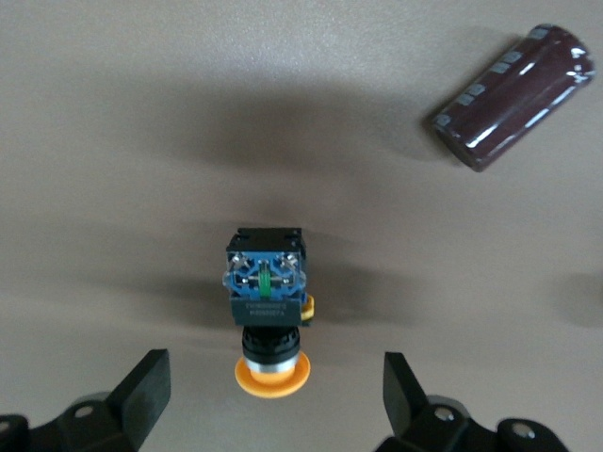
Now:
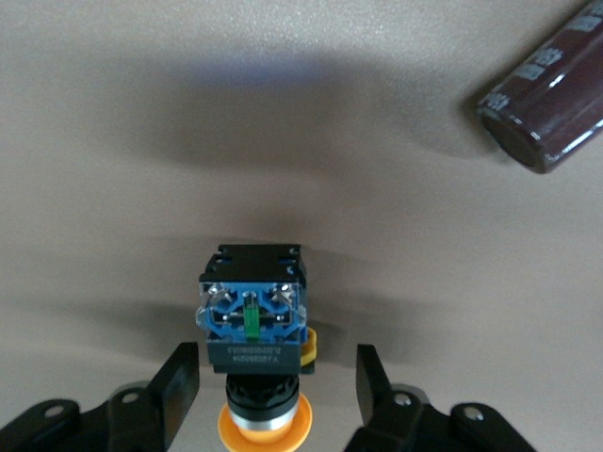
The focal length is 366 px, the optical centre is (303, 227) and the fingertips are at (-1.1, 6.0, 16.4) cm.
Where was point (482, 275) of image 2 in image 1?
[445, 253]
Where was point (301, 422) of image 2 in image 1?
[301, 370]
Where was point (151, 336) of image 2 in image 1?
[177, 304]
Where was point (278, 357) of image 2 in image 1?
[284, 311]
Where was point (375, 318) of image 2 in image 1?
[362, 288]
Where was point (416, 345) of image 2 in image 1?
[398, 310]
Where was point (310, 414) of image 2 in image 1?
[308, 365]
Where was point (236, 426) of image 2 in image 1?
[249, 370]
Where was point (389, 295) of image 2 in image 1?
[372, 269]
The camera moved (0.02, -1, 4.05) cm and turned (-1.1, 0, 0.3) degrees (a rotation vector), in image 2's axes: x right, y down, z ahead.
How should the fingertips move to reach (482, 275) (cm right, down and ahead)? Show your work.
In image 1: (445, 253)
Lens distortion: small
With the camera's turn undone = (445, 253) rotated by (1.1, 0, -0.3) degrees = (445, 245)
Parallax in x = 445 - 482 = -37 px
Pixels from centre = 445 - 303 = 142 px
Depth = (focal length * move right - pixels from centre * move ahead) / parallax = (366 * 0.02 - 142 * 4.05) / (-37) = (7.32 - 575.1) / (-37) = -567.78 / (-37) = 15.3 cm
Right of the camera = (x - centre x) * depth / focal length = (482 - 303) * 15.3 / 366 = 7.5 cm
Down from the camera = (y - centre y) * depth / focal length = (275 - 227) * 15.3 / 366 = 2.0 cm
From the fingertips = (right, down, depth) - fingertips = (7.5, 2.0, 15.3) - (-1.1, 6.0, 16.4) = (8.6, -4.0, -1.1) cm
Between the fingers? no
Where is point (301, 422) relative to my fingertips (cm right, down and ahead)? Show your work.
In image 1: (301, 370)
Lens distortion: small
With the camera's turn undone = (301, 370) rotated by (1.1, 0, -0.3) degrees = (302, 362)
Parallax in y = 362 - 422 = -60 px
Pixels from centre = 362 - 227 = 135 px
Depth = (focal length * move down - pixels from centre * move ahead) / parallax = (366 * (-1) - 135 * 4.05) / (-60) = (-366 - 546.75) / (-60) = -912.75 / (-60) = 15.2 cm
Right of the camera = (x - centre x) * depth / focal length = (301 - 303) * 15.2 / 366 = -0.1 cm
Down from the camera = (y - centre y) * depth / focal length = (422 - 227) * 15.2 / 366 = 8.1 cm
From the fingertips = (right, down, depth) - fingertips = (-0.1, 8.1, 15.2) - (-1.1, 6.0, 16.4) = (1.0, 2.1, -1.2) cm
Between the fingers? no
